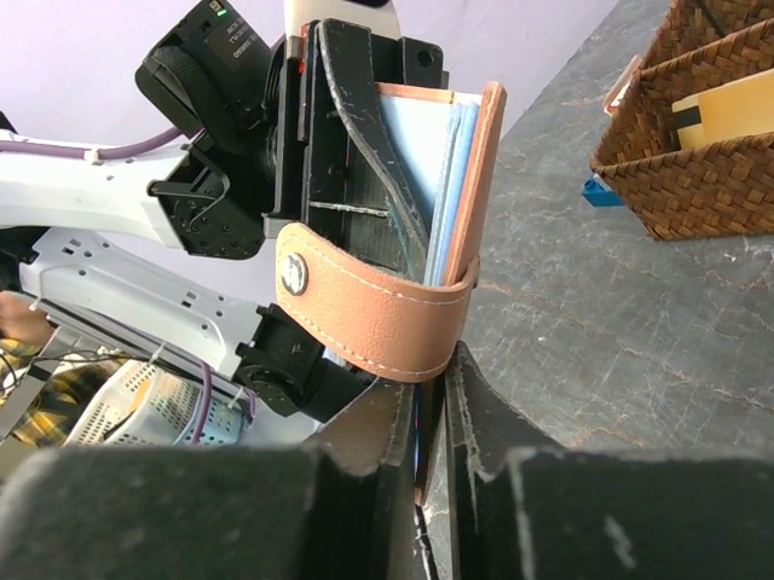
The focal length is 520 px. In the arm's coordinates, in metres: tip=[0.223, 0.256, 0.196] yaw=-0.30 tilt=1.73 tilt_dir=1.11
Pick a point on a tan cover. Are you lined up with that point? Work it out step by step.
Tan cover: at (385, 319)
Going straight down, the gripper lands at: (735, 566)
Error right in the image ≈ 0.017 m (measured in the arm's xy plane; from this camera angle, the point appears left of the landing spot)
Error up in the image ≈ -0.026 m (measured in the arm's xy plane; from this camera angle, the point appears above the landing spot)
Image right, in the arm's axes = (cos(yaw), sin(yaw)) = (cos(-0.30), sin(-0.30)) = (0.955, -0.296)
Image up, in the arm's axes = (-sin(yaw), cos(yaw)) = (0.296, 0.955)
Move = error right * image right + error up * image up = 0.017 * (0.955, -0.296) + (-0.026) * (0.296, 0.955) = (0.009, -0.030) m
Goal = tip + move = (0.223, 0.256) + (0.009, -0.030) = (0.232, 0.226) m
Length of the move = sqrt(0.009^2 + (-0.030)^2) = 0.031 m
Lined up (within 0.02 m)? 0.031 >= 0.02, so no
